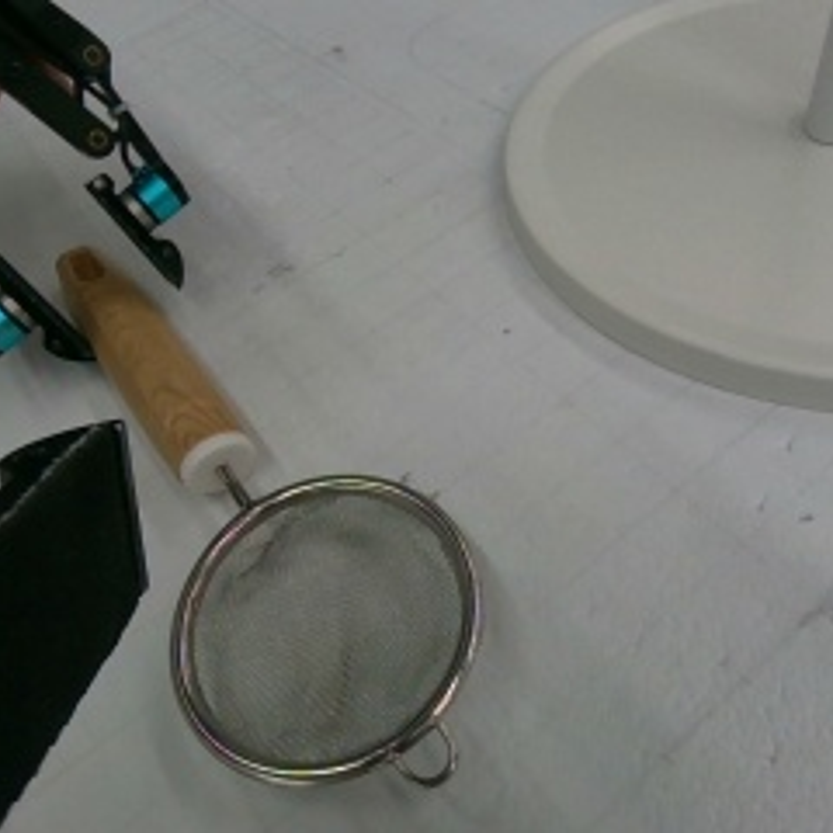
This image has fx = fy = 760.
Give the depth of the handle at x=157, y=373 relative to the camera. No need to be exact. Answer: Depth: 21 centimetres.
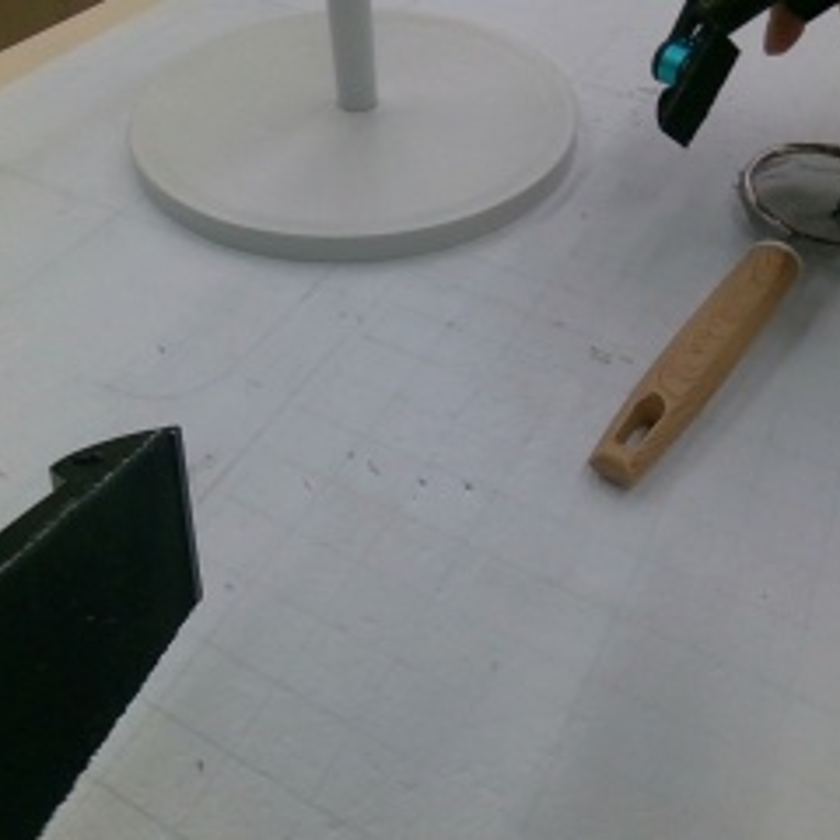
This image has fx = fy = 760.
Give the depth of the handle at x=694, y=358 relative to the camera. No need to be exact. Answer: Depth: 25 centimetres.
